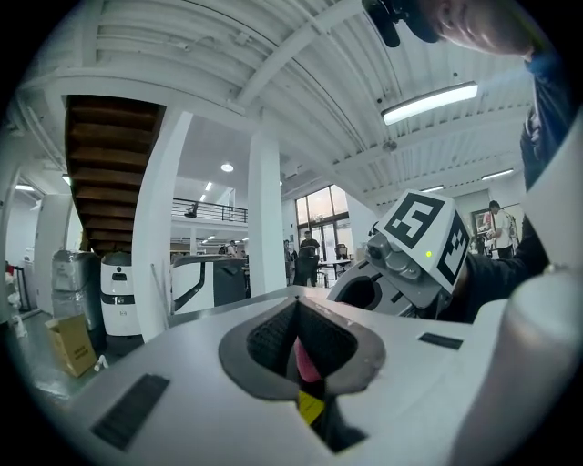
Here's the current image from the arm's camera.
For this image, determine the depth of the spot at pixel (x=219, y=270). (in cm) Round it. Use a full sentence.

From the lens, the spot at pixel (x=219, y=270) is about 119 cm away.

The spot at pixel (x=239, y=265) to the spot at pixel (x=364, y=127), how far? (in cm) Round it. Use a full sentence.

The estimated distance from the spot at pixel (x=364, y=127) to the spot at pixel (x=239, y=265) is 242 cm.

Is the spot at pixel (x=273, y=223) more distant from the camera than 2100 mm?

No

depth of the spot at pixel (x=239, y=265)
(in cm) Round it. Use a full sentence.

From where the picture was taken, the spot at pixel (x=239, y=265) is about 131 cm away.

